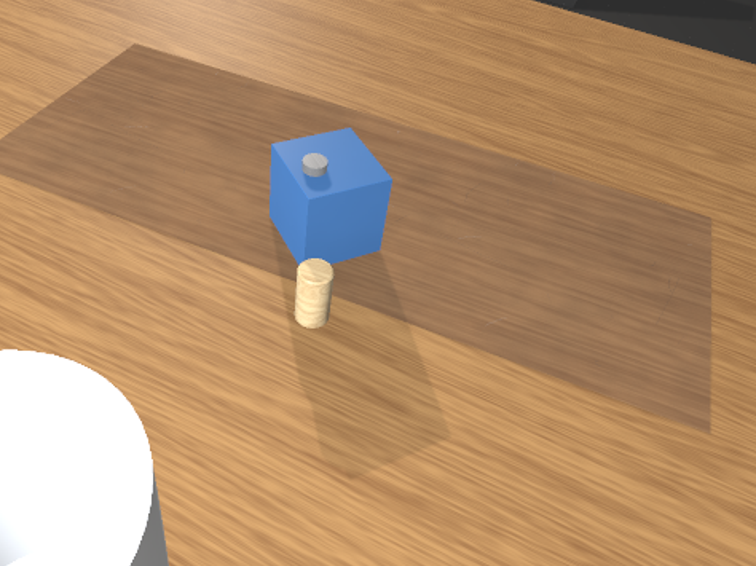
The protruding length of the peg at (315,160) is 8mm.
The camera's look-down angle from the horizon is 46°.
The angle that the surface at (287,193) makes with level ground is 90°.
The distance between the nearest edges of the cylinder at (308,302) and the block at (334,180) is 31mm.
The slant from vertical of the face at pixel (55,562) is 90°.
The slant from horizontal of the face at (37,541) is 87°.
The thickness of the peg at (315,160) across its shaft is 19mm.
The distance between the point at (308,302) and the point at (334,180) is 94mm.
